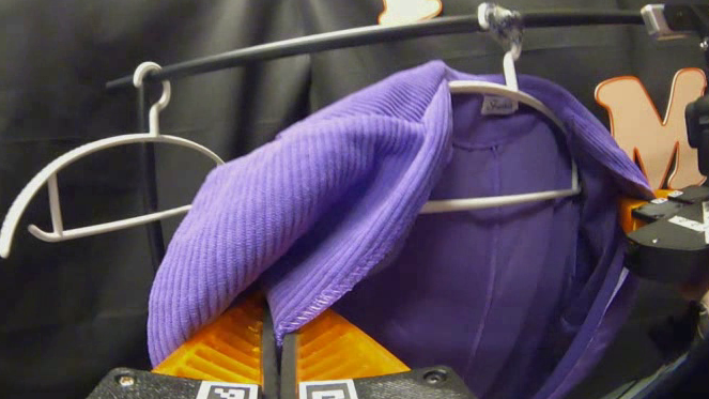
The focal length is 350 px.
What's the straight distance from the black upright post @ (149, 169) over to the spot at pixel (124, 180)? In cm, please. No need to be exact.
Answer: roughly 23 cm
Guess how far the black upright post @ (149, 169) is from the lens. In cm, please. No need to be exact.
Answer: I'd estimate 32 cm.
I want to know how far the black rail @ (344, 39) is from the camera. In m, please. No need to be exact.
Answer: Approximately 0.27 m.
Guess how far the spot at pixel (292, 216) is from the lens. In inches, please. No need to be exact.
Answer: 4 in.
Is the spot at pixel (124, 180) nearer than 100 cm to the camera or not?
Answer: Yes
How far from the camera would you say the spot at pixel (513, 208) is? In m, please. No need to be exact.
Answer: Looks like 0.26 m.
